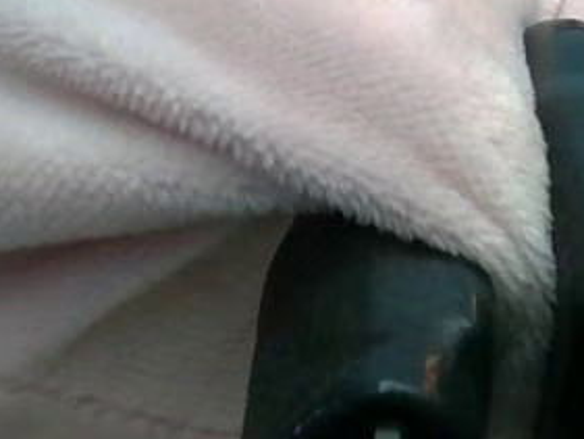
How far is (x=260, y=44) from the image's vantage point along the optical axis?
0.061m

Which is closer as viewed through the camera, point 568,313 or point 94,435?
point 568,313

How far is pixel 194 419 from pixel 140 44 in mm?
42

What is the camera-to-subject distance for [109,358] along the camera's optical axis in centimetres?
8.5

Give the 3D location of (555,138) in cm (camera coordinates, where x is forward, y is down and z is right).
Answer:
(6.2, -0.6, 2.0)

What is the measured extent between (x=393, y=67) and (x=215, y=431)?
4.7 cm

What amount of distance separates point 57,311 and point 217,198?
0.026 meters

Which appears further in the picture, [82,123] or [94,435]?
[94,435]

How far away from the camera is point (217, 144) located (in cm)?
6.1

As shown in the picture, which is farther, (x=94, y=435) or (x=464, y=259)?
(x=94, y=435)

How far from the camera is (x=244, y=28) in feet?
0.203

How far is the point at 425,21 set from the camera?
6.1cm

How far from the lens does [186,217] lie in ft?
0.212

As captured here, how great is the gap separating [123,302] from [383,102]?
3.3 cm

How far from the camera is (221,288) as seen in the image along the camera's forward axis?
7.5 cm

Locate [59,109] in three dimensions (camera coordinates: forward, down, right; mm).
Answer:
(66, -9, -18)

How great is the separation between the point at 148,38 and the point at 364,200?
0.069ft

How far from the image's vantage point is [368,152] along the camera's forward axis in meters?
0.058

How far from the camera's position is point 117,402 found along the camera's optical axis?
8.8cm

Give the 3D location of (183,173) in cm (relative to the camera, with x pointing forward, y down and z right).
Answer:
(6.2, -0.4, -0.8)
